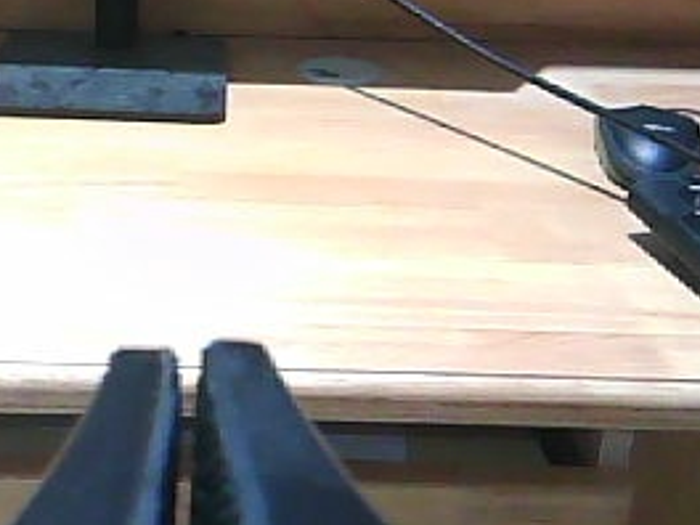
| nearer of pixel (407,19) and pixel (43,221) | Pixel (43,221) |
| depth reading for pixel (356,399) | 60.3 centimetres |
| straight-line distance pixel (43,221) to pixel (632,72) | 51.2 centimetres |
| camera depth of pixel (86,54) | 93.0 centimetres |
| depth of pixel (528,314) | 66.8 centimetres |
